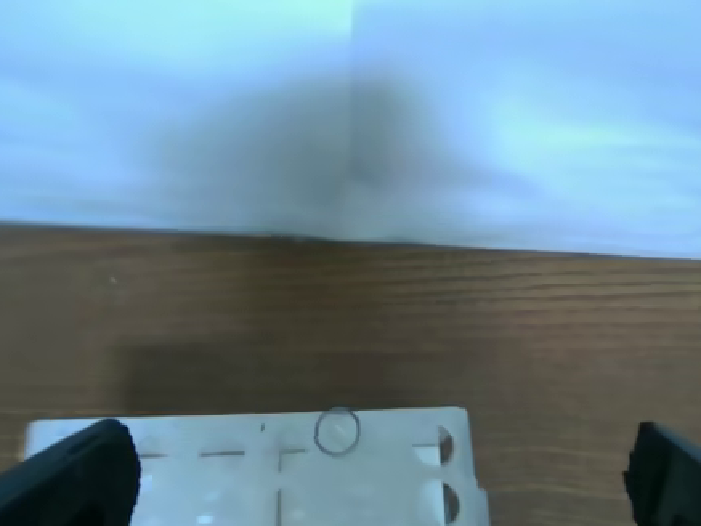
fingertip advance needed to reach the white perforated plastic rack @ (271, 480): 0.07 m
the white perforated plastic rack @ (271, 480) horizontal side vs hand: Left
